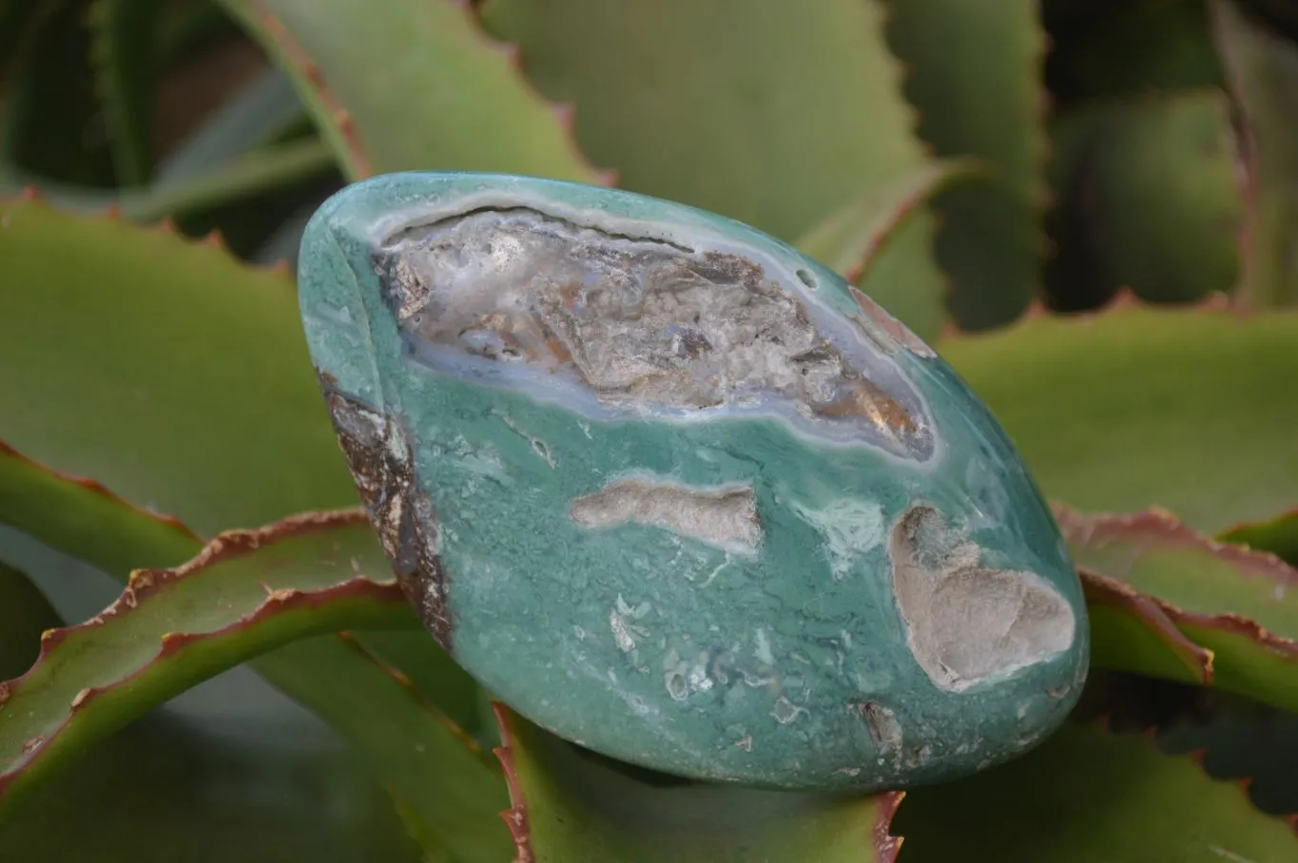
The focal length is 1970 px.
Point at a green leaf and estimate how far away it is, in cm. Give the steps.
Pixel: (671, 814)
Edges: (512, 791), (897, 845)
Apparent size = sqrt((897 - 512)^2 + (845 - 791)^2) = 389 px
True size ≈ 4.7 cm
Depth = focal length * true size / apparent size = 1970 * 4.7 / 389 = 23.8 cm
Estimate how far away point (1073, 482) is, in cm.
29.6
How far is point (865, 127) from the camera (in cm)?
34.2
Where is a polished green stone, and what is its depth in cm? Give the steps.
Pixel: (683, 486)
Edges: (306, 245), (1059, 719)
Apparent size = sqrt((1059 - 306)^2 + (719 - 245)^2) = 890 px
True size ≈ 10.3 cm
Depth = focal length * true size / apparent size = 1970 * 10.3 / 890 = 22.8 cm
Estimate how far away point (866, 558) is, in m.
0.225
